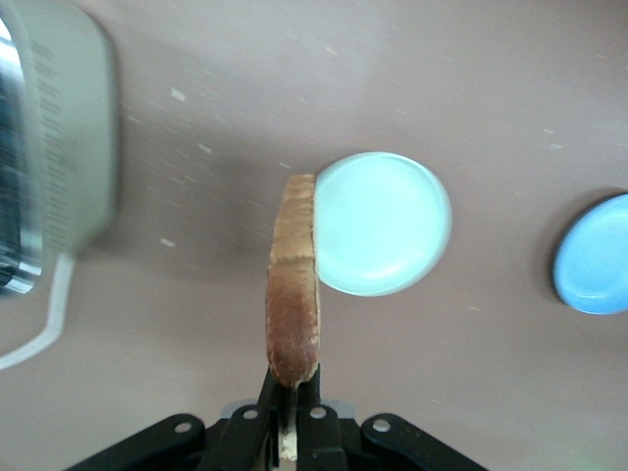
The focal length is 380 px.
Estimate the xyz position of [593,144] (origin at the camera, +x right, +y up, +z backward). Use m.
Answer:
(0.375, 0.129, -0.512)

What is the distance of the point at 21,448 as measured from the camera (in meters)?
0.61

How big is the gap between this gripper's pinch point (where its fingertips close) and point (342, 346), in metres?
0.45

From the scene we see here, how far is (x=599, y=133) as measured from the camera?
508 millimetres

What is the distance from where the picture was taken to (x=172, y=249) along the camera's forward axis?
1.644 ft

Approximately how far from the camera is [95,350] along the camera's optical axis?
54.9 cm

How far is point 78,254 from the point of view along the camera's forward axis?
1.599ft

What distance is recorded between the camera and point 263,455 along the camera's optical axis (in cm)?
11.0

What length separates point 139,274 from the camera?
51.0 cm

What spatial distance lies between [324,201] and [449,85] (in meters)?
0.21

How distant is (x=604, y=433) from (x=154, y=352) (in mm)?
854

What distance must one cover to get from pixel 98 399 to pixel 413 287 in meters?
0.51

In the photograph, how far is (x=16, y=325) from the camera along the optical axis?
0.52 meters

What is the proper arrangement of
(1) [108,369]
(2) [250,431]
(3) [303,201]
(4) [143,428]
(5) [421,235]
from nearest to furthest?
(2) [250,431], (3) [303,201], (5) [421,235], (1) [108,369], (4) [143,428]

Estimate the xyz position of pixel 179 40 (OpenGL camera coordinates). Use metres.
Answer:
(-0.150, 0.217, -0.411)

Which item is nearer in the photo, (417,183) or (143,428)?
(417,183)

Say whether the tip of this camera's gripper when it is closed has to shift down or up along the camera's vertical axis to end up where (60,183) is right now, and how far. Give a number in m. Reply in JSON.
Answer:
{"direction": "up", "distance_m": 0.105}

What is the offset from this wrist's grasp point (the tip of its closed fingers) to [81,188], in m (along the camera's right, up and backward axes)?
(-0.188, 0.105, -0.154)

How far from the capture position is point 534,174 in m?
0.52

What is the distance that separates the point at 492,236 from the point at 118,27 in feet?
1.76

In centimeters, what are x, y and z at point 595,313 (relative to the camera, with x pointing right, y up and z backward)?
(44.0, -11.7, -59.6)

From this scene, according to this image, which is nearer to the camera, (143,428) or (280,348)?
(280,348)

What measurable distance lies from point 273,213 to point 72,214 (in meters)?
0.24

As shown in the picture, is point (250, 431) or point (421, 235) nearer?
point (250, 431)

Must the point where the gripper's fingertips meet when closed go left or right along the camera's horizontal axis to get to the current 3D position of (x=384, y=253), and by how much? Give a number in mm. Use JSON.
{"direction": "right", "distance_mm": 104}

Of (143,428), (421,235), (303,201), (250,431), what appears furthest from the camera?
(143,428)

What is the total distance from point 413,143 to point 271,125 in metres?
0.18
